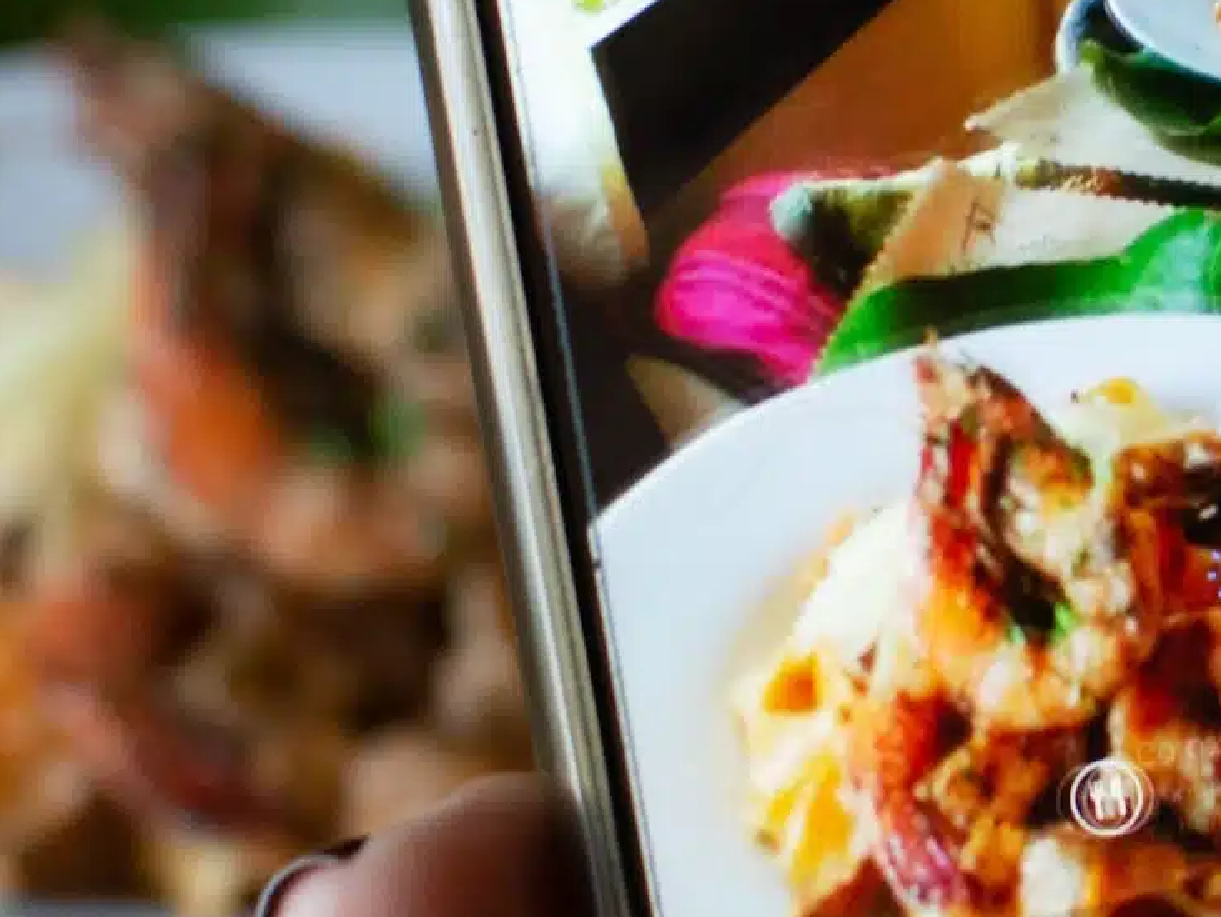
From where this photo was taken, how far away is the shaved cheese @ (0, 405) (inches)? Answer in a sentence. In this image, the depth of the shaved cheese @ (0, 405) is roughly 30.0 in.
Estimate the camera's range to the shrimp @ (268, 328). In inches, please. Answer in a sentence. From the lens, the shrimp @ (268, 328) is about 29.6 in away.
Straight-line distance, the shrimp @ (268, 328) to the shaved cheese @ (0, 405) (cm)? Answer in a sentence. The shaved cheese @ (0, 405) lies at a distance from the shrimp @ (268, 328) of about 4.4 cm.
